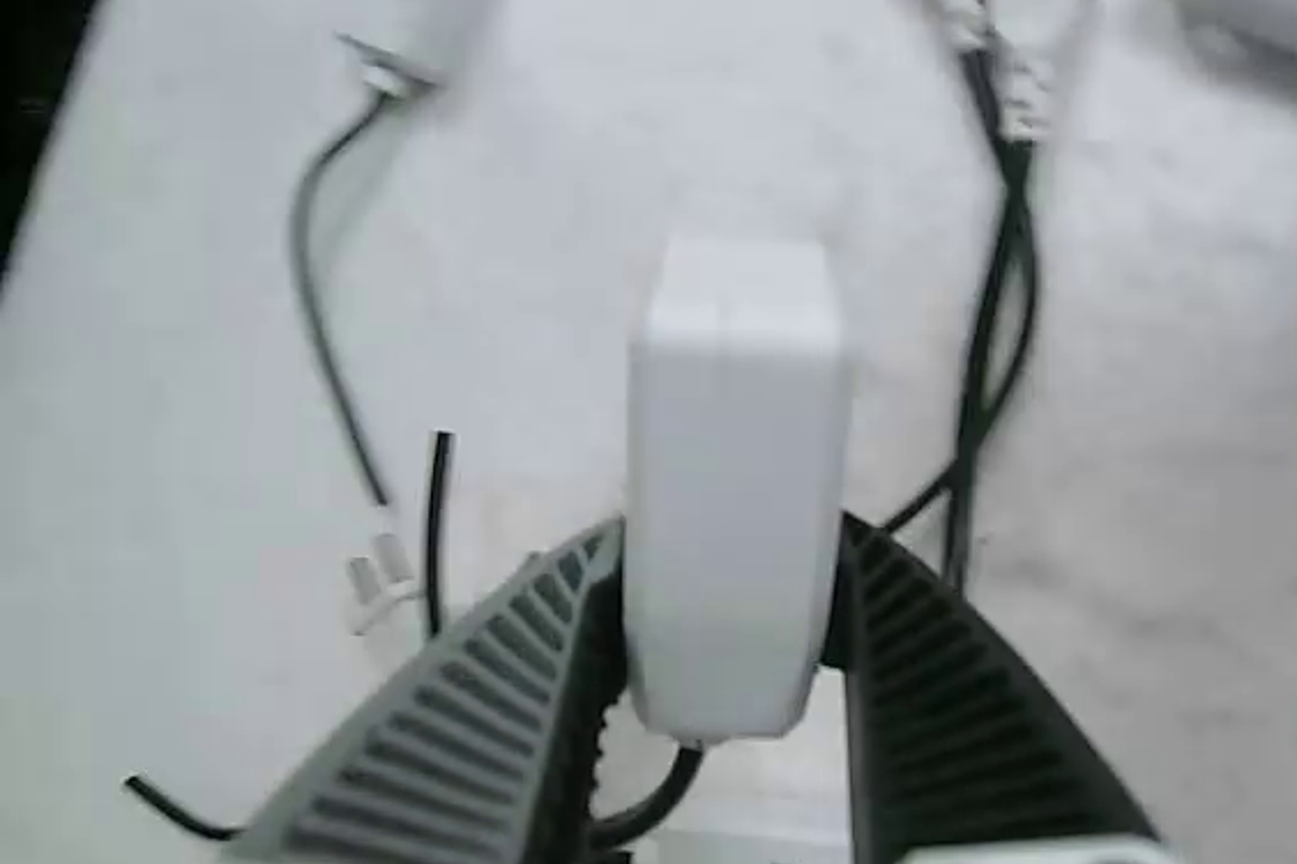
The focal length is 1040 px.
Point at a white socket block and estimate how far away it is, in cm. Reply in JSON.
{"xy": [740, 360], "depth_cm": 9.9}
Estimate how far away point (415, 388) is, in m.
0.286
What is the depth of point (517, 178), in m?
0.277
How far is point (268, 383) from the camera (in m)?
0.304
